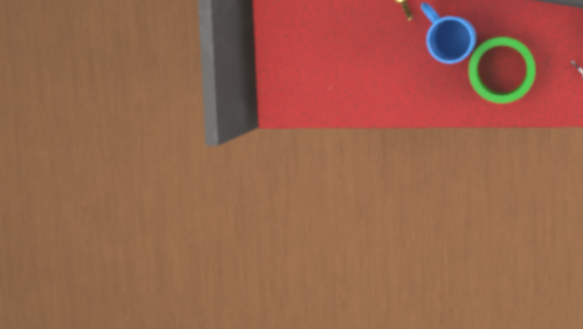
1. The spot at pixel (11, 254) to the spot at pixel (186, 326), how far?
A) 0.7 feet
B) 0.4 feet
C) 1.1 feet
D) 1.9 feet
D
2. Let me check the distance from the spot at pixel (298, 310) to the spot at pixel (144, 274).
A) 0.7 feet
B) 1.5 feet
B
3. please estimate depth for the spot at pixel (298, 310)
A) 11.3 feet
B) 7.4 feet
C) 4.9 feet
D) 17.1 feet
B
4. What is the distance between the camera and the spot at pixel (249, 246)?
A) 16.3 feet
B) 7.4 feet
B
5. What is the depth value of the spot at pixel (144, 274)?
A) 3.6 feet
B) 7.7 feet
B
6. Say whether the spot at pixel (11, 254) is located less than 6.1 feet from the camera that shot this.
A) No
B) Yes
A
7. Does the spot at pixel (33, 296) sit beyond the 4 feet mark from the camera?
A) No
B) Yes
B
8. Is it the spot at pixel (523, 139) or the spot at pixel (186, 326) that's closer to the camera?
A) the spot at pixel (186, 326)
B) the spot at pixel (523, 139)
B
